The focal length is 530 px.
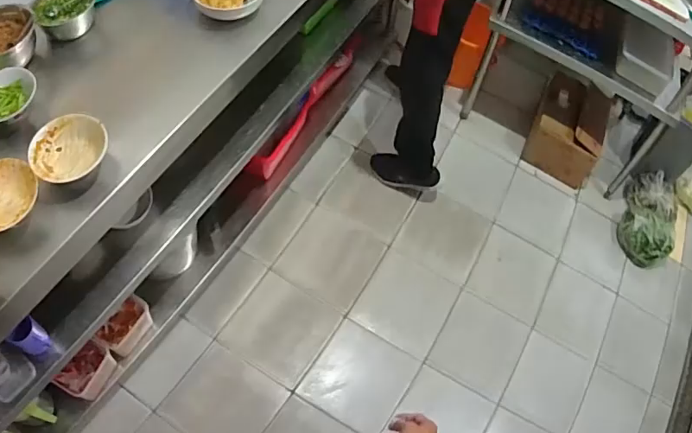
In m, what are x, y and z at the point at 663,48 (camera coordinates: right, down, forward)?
(1.068, -0.468, 1.445)

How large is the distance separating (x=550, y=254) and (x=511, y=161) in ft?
1.32

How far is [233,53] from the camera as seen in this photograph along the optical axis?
1.13 meters

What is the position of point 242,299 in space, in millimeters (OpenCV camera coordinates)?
(-322, 267, 1672)

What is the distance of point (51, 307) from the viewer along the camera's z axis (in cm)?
101.8

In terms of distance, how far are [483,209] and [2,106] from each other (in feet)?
5.18

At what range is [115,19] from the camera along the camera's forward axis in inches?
47.15

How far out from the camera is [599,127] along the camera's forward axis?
1.91 m

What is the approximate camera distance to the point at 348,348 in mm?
1646

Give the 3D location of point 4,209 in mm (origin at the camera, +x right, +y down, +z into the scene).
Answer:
(-613, 5, 827)

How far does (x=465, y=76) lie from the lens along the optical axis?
6.649 feet

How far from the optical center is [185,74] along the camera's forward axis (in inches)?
43.11

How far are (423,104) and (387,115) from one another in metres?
0.34

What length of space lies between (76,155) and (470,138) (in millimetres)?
1570

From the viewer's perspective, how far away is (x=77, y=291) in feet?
3.53

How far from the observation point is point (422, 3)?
137.2cm
